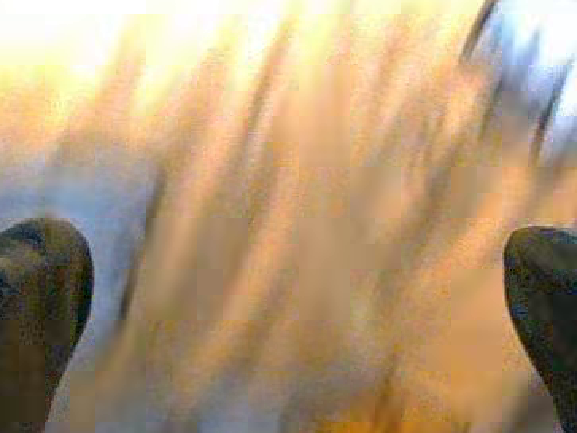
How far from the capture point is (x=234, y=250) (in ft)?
1.290

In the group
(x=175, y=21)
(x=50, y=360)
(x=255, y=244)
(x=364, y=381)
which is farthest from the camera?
(x=364, y=381)

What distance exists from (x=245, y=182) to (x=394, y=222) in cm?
10.4

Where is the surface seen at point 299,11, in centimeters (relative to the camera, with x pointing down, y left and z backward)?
(-10.5, -0.5, -32.9)

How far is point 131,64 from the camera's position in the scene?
32.1cm

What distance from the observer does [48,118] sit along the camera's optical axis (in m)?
0.325

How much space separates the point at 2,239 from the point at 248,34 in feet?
0.844

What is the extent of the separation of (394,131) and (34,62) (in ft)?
0.651

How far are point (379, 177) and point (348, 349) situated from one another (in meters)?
0.153

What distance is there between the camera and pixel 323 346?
474mm

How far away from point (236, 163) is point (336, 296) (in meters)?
0.134

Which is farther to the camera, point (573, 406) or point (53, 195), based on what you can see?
point (53, 195)

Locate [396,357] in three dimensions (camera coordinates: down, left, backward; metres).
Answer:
(0.105, -0.079, -0.494)

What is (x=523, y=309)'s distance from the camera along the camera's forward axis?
0.338 ft

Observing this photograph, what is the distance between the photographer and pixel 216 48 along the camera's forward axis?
0.326 meters

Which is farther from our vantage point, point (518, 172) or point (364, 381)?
point (364, 381)

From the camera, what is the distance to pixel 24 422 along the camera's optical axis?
0.076 metres

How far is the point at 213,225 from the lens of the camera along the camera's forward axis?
376 millimetres

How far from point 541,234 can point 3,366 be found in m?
0.076

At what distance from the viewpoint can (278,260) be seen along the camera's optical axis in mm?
408

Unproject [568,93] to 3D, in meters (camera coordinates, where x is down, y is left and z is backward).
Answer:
(-0.072, -0.163, -0.385)

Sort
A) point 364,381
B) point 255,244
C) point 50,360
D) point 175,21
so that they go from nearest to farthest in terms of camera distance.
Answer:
point 50,360, point 175,21, point 255,244, point 364,381

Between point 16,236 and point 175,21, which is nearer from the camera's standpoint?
point 16,236
